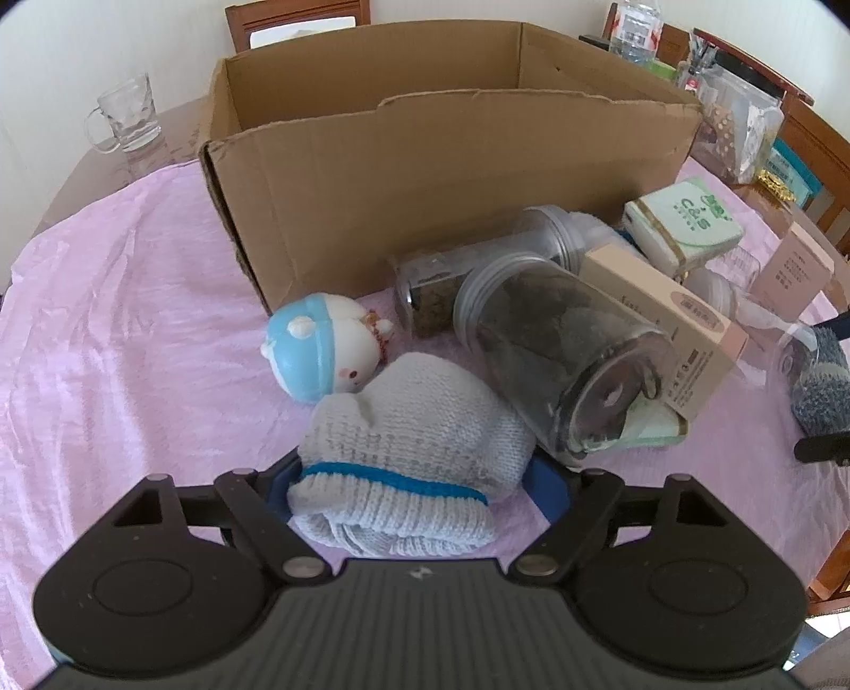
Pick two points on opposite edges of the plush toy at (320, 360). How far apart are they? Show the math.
Real size ≈ 4.5 cm
Edges: (307, 402), (341, 296)
Apparent size = √((341 − 307)² + (402 − 296)²) = 111 px
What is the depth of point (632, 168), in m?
0.19
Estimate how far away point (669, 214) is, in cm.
17.2
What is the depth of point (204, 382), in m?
0.18
